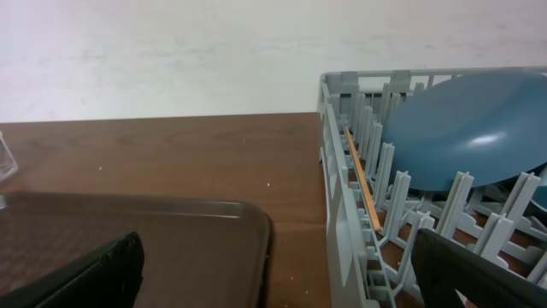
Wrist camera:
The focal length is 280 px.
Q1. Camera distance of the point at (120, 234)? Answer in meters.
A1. about 0.328 m

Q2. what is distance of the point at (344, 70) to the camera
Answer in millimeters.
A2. about 568 mm

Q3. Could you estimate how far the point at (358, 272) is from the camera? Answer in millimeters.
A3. about 164 mm

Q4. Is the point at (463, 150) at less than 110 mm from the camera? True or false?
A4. false

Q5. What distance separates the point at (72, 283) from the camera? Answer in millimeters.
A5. about 65 mm

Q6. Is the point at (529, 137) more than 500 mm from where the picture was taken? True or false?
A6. false

